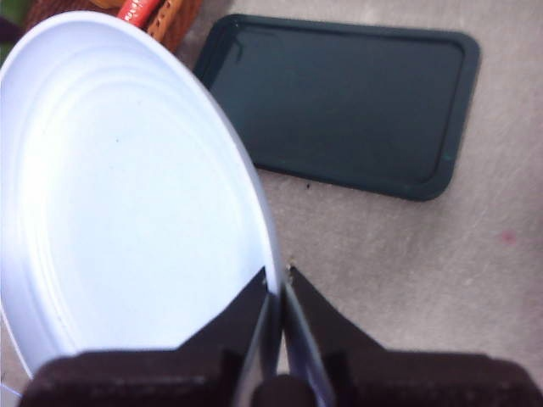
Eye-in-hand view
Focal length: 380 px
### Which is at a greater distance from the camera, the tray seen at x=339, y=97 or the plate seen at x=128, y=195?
The tray lies farther out.

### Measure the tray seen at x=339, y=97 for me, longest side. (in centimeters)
Probably 27.6 cm.

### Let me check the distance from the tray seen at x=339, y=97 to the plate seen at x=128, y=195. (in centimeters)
That's roughly 24.3 cm.

